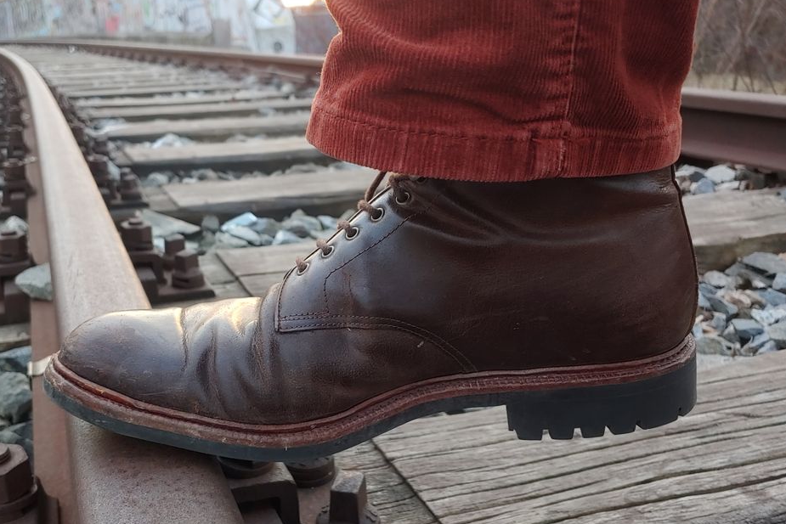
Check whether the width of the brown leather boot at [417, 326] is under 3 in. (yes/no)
No.
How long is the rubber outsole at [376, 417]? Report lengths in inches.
About 12.9 in, I think.
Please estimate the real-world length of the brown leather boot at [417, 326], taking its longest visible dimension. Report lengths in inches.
It measures roughly 12.8 in.
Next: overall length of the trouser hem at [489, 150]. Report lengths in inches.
Approximately 6.7 in.
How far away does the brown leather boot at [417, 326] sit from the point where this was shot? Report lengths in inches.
About 23.3 in from the camera.
